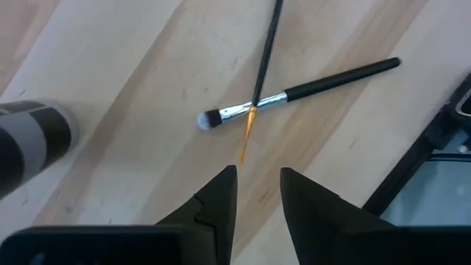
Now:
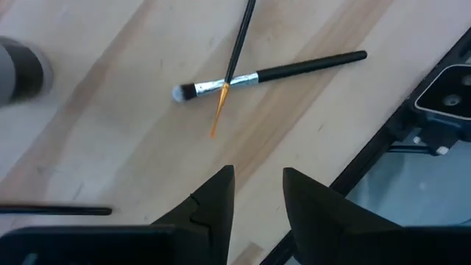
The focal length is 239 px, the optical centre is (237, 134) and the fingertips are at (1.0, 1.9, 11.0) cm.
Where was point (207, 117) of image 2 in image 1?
[234, 142]
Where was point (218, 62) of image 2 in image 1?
[243, 84]
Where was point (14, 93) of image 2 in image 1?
[47, 151]
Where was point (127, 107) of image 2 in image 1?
[150, 141]
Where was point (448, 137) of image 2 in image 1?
out of view
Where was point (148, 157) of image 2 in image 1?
[174, 188]
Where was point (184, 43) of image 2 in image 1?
[206, 68]
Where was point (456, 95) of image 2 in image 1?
out of view
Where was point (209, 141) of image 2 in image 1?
[237, 167]
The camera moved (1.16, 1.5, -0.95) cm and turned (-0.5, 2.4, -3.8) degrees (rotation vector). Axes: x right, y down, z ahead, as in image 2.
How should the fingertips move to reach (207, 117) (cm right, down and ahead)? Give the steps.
In image 1: (234, 142)
Lens distortion: small
Without the rotation = (234, 142) rotated by (0.5, -2.4, 3.8) degrees = (224, 139)
Shift in y = 139 - 117 = 22 px
Pixels from centre = 139 - 134 = 5 px
Depth = (focal length * move down - pixels from centre * move ahead) / shift = (239 * 1.5 - 5 * (-0.95)) / 22 = (358.5 - (-4.75)) / 22 = 363.25 / 22 = 16.5 cm
Right of the camera = (x - centre x) * depth / focal length = (207 - 237) * 16.5 / 239 = -2.1 cm
Down from the camera = (y - centre y) * depth / focal length = (117 - 134) * 16.5 / 239 = -1.2 cm
From the fingertips = (right, down, depth) - fingertips = (-2.1, -1.2, 16.5) - (1.0, 1.9, 11.0) = (-3.1, -3.1, 5.5) cm
Would closing now pinch that exact spot? no
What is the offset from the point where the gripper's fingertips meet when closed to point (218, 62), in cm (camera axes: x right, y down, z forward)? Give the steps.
In image 1: (243, 84)
Lens distortion: small
Without the rotation = (243, 84) rotated by (0.5, -2.4, 3.8) degrees = (236, 82)
Shift in y = 82 - 62 = 20 px
Pixels from centre = 82 - 134 = -52 px
Depth = (focal length * move down - pixels from centre * move ahead) / shift = (239 * 1.5 - (-52) * (-0.95)) / 20 = (358.5 - 49.4) / 20 = 309.1 / 20 = 15.5 cm
Right of the camera = (x - centre x) * depth / focal length = (218 - 237) * 15.5 / 239 = -1.2 cm
Down from the camera = (y - centre y) * depth / focal length = (62 - 134) * 15.5 / 239 = -4.7 cm
From the fingertips = (right, down, depth) - fingertips = (-1.2, -4.7, 15.5) - (1.0, 1.9, 11.0) = (-2.2, -6.6, 4.5) cm
Would closing now pinch that exact spot? no
